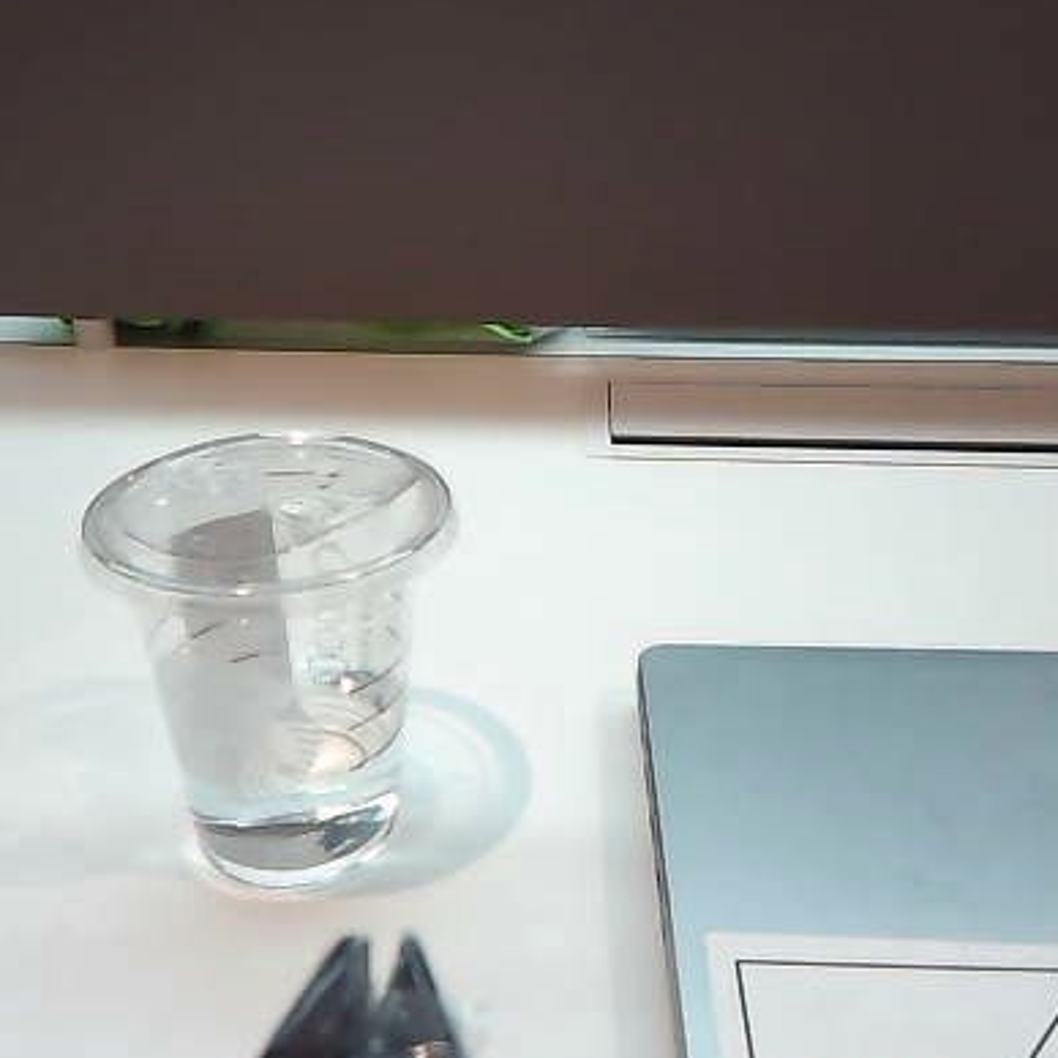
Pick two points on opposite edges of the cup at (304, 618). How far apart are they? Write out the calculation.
Actual size ≈ 12.2 cm
Edge pixels: (236, 437), (386, 836)
Size in pixels = √((386 - 236)² + (836 - 437)²) = 426 px
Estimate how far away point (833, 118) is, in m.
0.664
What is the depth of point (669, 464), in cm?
60.1
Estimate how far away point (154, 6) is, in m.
0.660
